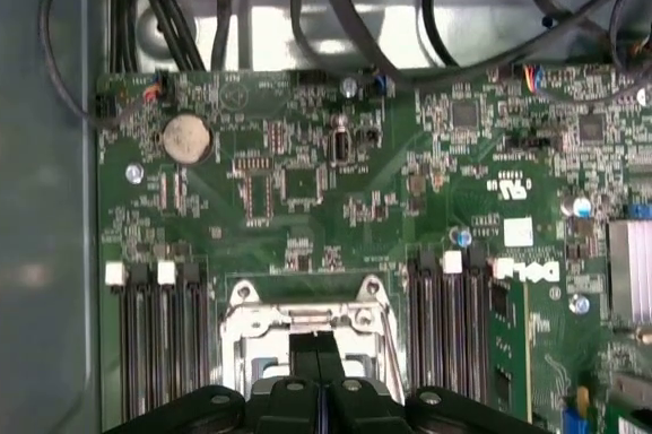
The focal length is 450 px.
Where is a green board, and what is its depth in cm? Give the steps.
Location: (316, 190)
Endpoints: (99, 244), (606, 252)
Apparent size = sqrt((606 - 99)**2 + (252 - 244)**2) = 507 px
Physical size ~ 22.5 cm
Depth = focal length * physical size / apparent size = 450 * 22.5 / 507 = 20.0 cm
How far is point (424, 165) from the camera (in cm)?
19.7
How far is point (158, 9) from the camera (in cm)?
20.4
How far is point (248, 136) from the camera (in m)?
0.196
